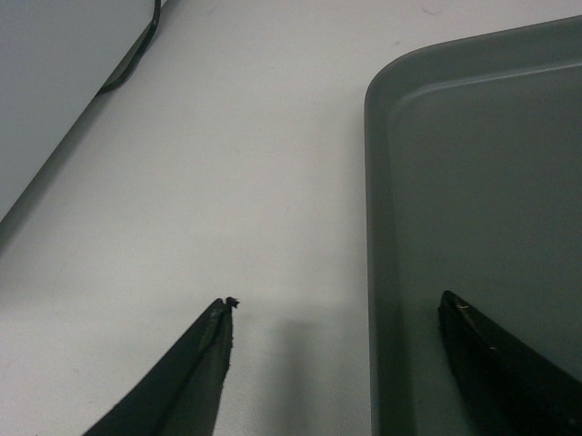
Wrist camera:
I want to know the distance between the gripper fingertips and the tray. (Unit: cm)
10.8

